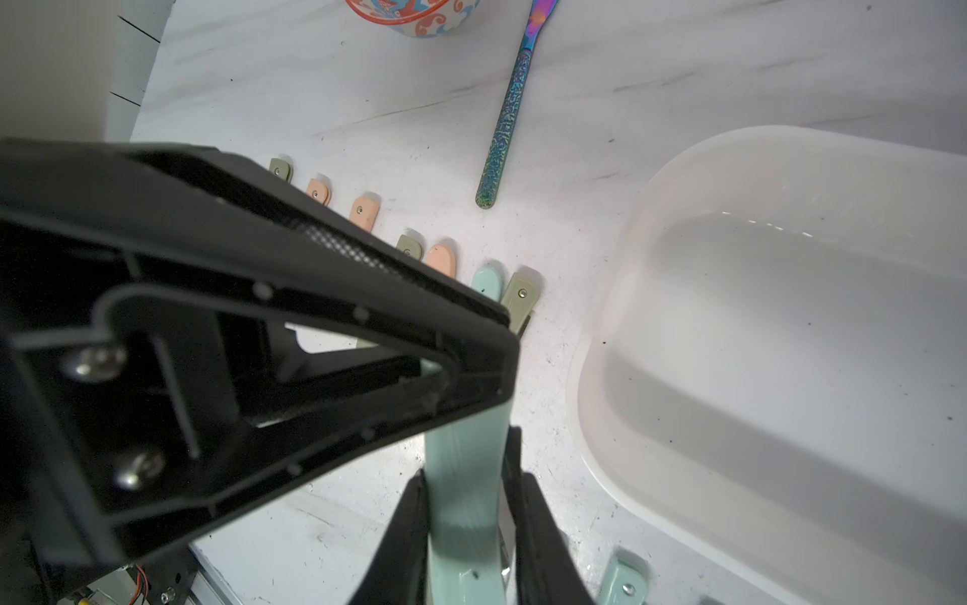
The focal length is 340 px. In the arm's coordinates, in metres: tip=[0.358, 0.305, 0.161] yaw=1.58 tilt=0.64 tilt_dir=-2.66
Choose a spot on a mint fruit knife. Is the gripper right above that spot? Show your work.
Mint fruit knife: at (461, 503)
Spot straight below the gripper: (474, 496)
Error right in the picture ≈ -0.001 m
Error up in the picture ≈ 0.001 m
Picture right, in the arm's axes = (cos(yaw), sin(yaw)) = (cos(1.58), sin(1.58)) = (-0.009, 1.000)
Picture up, in the arm's axes = (-sin(yaw), cos(yaw)) = (-1.000, -0.009)
Move = error right × picture right + error up × picture up = -0.001 × (-0.009, 1.000) + 0.001 × (-1.000, -0.009) = (-0.001, -0.001) m
New position = tip + move = (0.358, 0.305) + (-0.001, -0.001) = (0.357, 0.304) m
Distance to move = √((-0.001)² + (-0.001)²) = 0.001 m
Lined up (within 0.02 m)? 0.001 < 0.02, so yes
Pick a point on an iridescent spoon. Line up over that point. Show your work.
Iridescent spoon: at (510, 110)
Spot straight below the gripper: (474, 496)
Error right in the picture ≈ -0.017 m, ignoring height (the point only appears right of the landing spot because of the viewpoint)
Error up in the picture ≈ 0.193 m
Picture right, in the arm's axes = (cos(yaw), sin(yaw)) = (cos(1.58), sin(1.58)) = (-0.009, 1.000)
Picture up, in the arm's axes = (-sin(yaw), cos(yaw)) = (-1.000, -0.009)
Move = error right × picture right + error up × picture up = -0.017 × (-0.009, 1.000) + 0.193 × (-1.000, -0.009) = (-0.193, -0.019) m
New position = tip + move = (0.358, 0.305) + (-0.193, -0.019) = (0.165, 0.286) m
Distance to move = √((-0.193)² + (-0.019)²) = 0.194 m
Lined up before moving (within 0.02 m)? 0.194 ≥ 0.02, so no
